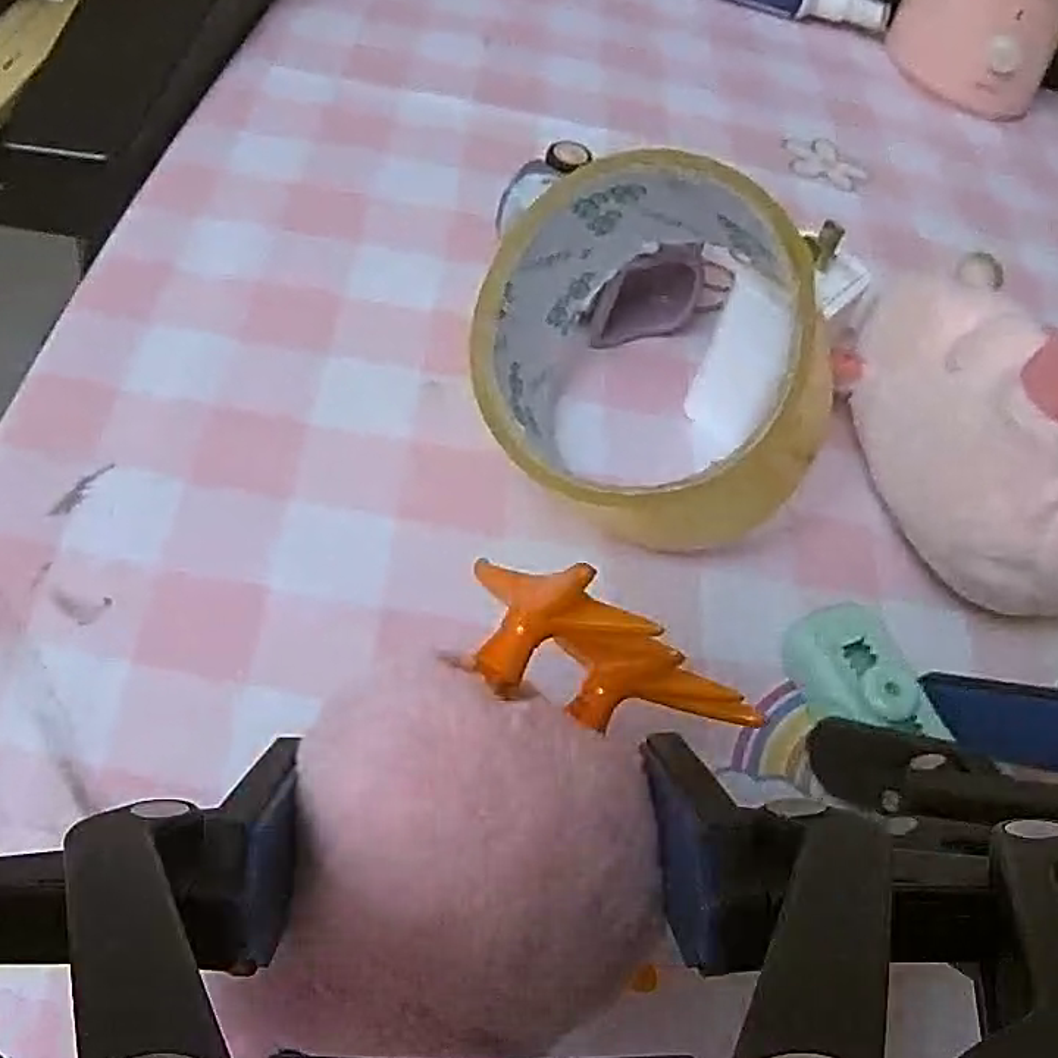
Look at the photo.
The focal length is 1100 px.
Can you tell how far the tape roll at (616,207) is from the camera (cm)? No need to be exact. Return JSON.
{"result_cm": 27}
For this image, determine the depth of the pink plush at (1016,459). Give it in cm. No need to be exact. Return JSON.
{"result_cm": 24}
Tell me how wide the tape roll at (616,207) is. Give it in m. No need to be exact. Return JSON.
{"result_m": 0.09}
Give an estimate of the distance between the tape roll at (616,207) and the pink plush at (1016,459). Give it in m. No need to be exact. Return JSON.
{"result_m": 0.12}
